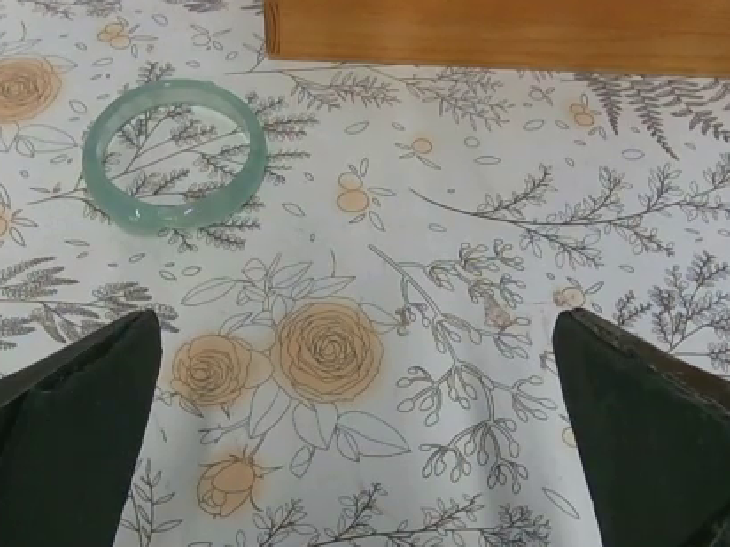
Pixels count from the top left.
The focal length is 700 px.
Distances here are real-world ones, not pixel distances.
(1) The point at (397, 512) is how far from the point at (461, 169)? Round it.
Solution: 0.14 m
(2) The point at (668, 262) is how far from the point at (638, 480)? Round it.
Solution: 0.20 m
(3) The point at (27, 346) is how far from the point at (693, 144)? Round it.
Solution: 0.29 m
(4) Which of the two, the point at (693, 144) or the point at (638, 480), is further from the camera?
Solution: The point at (693, 144)
